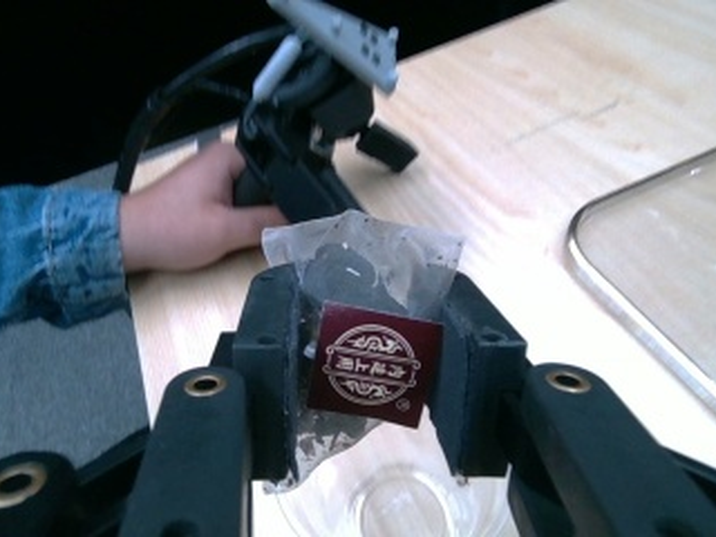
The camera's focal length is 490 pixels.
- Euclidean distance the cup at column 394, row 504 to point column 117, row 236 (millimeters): 211
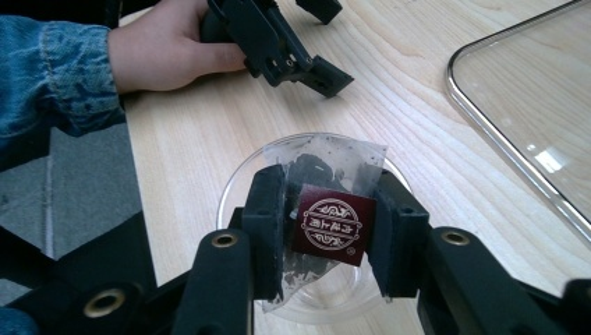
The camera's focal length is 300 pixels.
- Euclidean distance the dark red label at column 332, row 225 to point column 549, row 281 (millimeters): 162
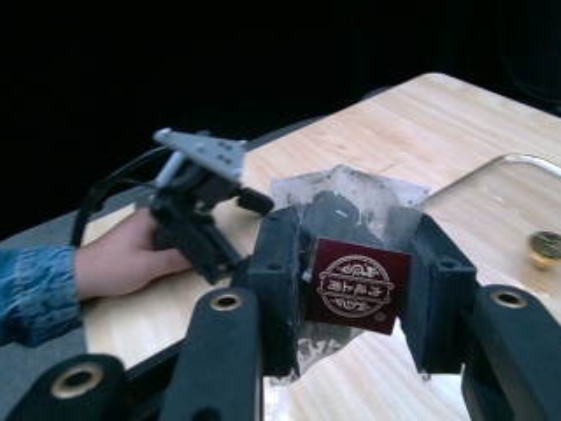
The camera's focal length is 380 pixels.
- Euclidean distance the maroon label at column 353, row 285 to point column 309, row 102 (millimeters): 1415
